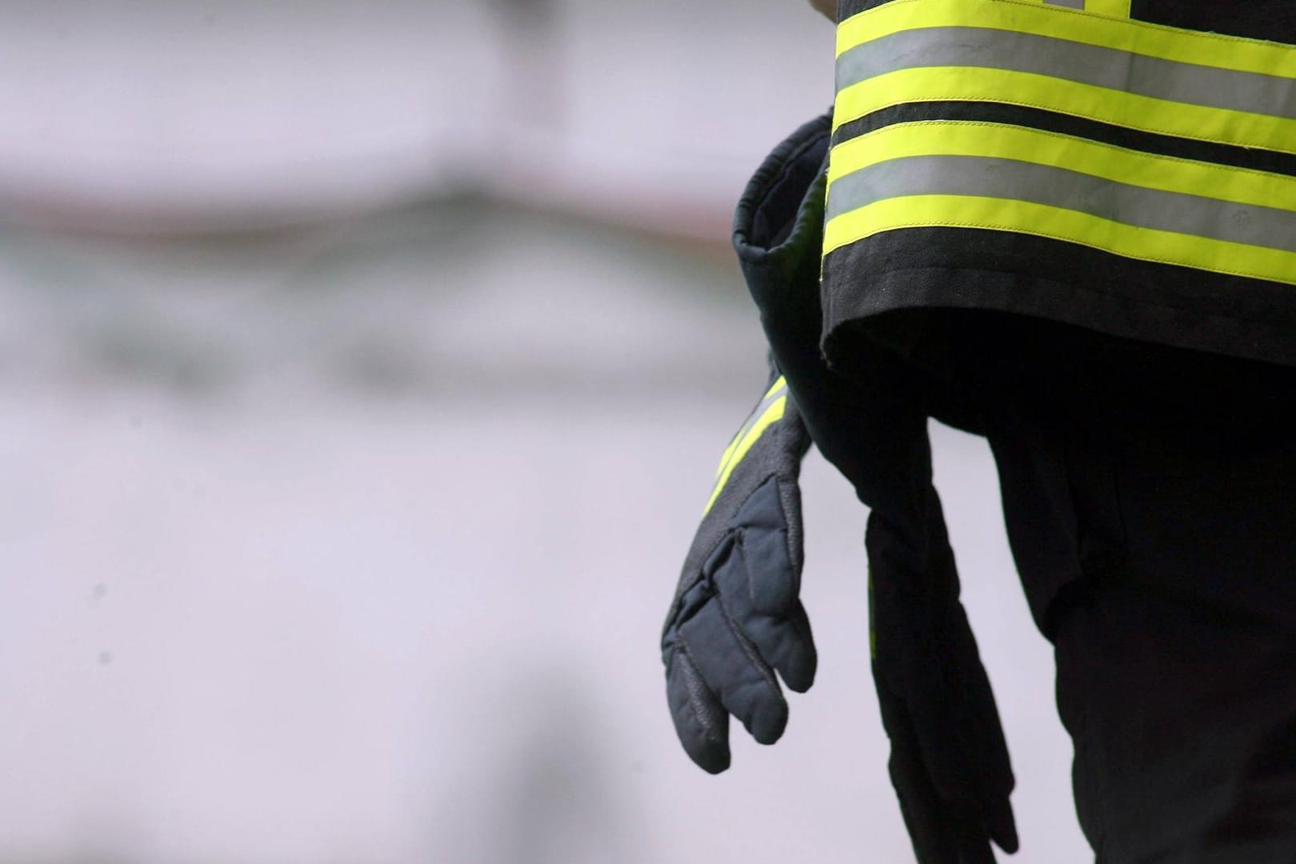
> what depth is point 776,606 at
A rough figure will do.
Around 4 feet
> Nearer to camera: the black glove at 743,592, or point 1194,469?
Point 1194,469
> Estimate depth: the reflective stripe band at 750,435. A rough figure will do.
Around 5 feet
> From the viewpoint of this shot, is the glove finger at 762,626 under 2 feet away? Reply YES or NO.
NO
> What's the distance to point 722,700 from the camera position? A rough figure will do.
Around 4 feet
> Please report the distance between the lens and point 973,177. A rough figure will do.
Around 4 feet
